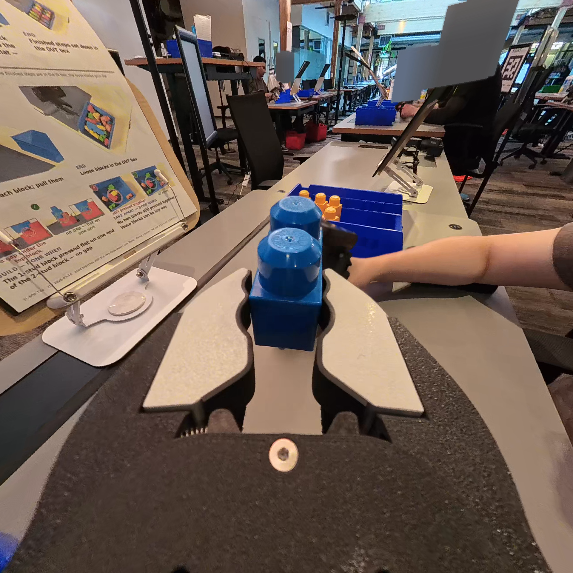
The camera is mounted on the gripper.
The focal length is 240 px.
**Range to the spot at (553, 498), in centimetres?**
The depth is 24.6 cm.

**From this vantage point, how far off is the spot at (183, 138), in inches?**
The depth is 90.9 in.

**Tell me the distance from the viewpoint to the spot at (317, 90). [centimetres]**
I'd estimate 476.9 cm.

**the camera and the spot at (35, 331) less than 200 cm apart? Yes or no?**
yes

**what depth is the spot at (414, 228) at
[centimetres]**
Approximately 69.9 cm.

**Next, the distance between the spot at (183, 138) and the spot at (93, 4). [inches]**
Roughly 134.9 in.

